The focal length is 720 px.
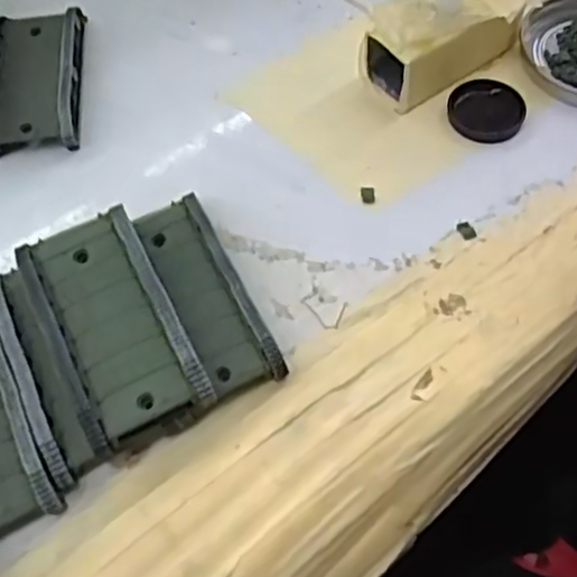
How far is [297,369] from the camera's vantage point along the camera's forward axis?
0.894 ft

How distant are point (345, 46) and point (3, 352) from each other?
0.218 meters

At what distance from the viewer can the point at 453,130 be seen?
332mm

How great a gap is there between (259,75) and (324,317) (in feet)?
0.473

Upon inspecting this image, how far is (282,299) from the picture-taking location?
0.293 m

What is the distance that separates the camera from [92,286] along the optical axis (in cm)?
27.3

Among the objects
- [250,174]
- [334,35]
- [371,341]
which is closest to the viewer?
[371,341]

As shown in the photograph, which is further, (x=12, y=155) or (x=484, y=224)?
(x=12, y=155)

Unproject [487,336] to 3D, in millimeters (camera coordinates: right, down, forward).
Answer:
(78, 19, 277)

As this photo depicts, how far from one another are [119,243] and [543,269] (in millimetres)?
170

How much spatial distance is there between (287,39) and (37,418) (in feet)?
0.761

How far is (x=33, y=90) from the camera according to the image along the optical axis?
1.137 feet

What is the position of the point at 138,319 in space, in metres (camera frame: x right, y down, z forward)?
(-0.053, 0.011, 0.264)

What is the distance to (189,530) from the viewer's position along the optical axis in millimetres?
240

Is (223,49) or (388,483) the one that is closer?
(388,483)

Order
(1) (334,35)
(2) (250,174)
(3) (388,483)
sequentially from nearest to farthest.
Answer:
(3) (388,483), (2) (250,174), (1) (334,35)

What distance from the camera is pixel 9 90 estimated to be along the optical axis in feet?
1.151

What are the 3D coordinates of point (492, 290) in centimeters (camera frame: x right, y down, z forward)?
(8.3, 0.1, 28.7)

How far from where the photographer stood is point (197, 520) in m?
0.241

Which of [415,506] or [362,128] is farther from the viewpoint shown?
[362,128]

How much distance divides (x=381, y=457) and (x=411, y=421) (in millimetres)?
18

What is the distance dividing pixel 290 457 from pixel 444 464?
56 millimetres

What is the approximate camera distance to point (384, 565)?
0.251 metres
